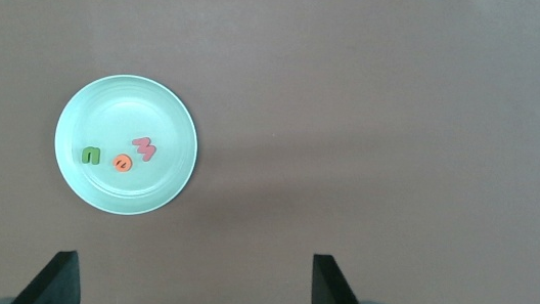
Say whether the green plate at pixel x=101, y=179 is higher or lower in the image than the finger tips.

The green plate at pixel x=101, y=179 is higher in the image.

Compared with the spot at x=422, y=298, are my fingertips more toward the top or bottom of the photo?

The fingertips are closer to the top edge than the spot at x=422, y=298.

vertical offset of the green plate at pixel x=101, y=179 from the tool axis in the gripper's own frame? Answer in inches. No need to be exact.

It's 3 in down.

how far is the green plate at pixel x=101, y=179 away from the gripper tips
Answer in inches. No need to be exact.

It measures 18 in.

